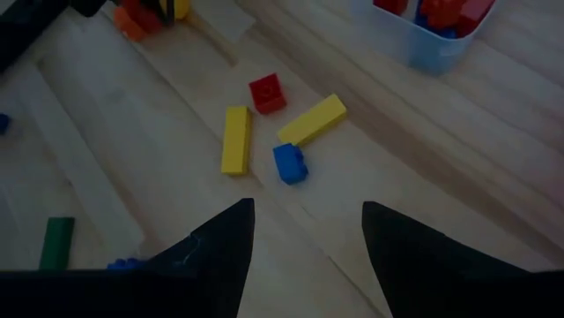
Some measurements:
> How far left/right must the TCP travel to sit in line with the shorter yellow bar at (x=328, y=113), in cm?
3.2 to the right
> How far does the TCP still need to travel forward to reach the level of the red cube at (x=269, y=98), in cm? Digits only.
21.1
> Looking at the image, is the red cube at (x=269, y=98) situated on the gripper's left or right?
left
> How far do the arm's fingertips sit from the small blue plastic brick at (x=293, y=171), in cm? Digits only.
15.4
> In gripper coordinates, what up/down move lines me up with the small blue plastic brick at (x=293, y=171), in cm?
4.7 down
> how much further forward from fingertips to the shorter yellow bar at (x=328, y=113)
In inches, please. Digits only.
7.5
